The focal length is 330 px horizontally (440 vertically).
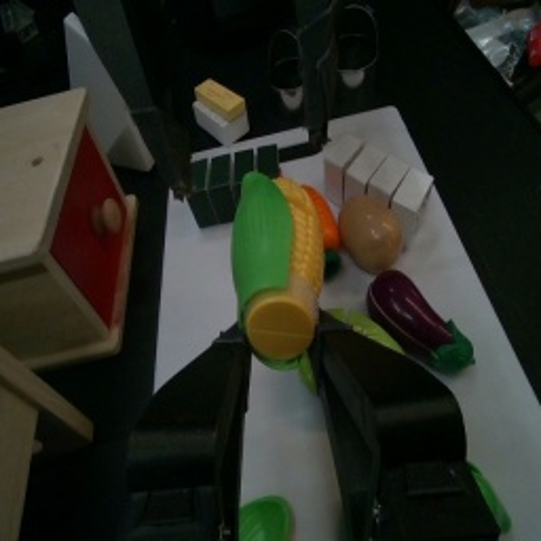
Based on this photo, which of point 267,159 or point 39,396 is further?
point 267,159

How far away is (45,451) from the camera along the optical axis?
22.8cm

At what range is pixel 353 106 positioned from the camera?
37.0 centimetres

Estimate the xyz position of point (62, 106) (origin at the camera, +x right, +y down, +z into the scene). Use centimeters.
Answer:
(-16.9, -10.0, 26.4)

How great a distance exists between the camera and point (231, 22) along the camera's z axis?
0.459 m

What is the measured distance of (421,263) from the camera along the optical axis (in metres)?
0.267

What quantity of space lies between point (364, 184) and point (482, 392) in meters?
0.139

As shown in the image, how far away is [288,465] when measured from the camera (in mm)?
213

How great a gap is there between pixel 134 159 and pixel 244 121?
0.124 metres

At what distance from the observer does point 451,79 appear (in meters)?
0.370

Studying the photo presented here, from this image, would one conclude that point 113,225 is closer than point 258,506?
No

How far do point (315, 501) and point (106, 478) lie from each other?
14.2cm

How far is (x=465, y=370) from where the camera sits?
0.224m

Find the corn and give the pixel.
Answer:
(282,265)

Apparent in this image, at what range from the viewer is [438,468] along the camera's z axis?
0.071 meters

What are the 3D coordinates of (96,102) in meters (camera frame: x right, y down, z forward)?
(-0.178, -0.130, 0.333)

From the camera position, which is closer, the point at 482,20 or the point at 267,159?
the point at 267,159

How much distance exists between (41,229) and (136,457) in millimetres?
180
